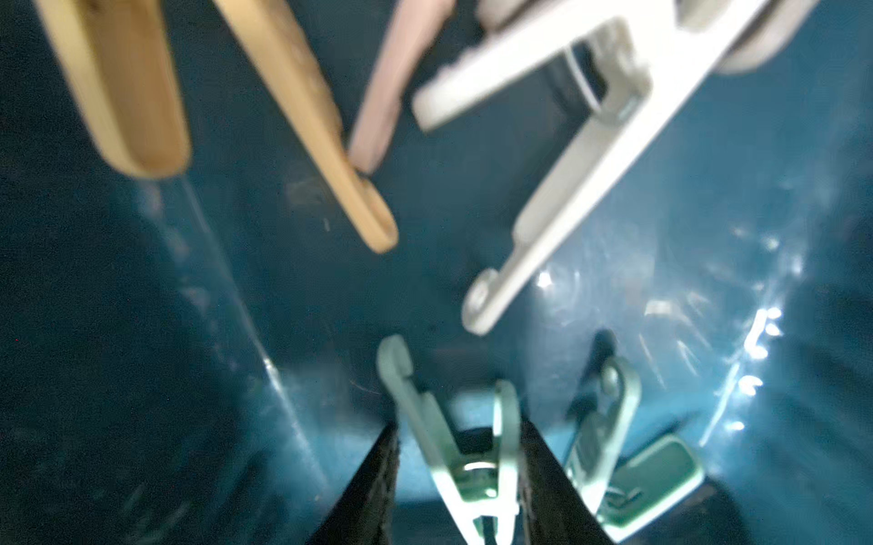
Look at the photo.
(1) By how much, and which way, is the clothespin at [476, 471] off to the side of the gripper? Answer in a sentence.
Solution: The lateral shift required before the jaws line up with the clothespin at [476, 471] is 7 mm right.
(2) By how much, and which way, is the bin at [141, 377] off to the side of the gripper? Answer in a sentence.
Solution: The lateral shift required before the jaws line up with the bin at [141, 377] is 59 mm left.
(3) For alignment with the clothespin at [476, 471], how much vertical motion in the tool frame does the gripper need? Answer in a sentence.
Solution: Measured in the wrist cam image, the clothespin at [476, 471]'s vertical distance from the end effector's aim line is 2 mm down.
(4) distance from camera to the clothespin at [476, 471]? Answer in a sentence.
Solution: The estimated depth of the clothespin at [476, 471] from the camera is 89 mm.
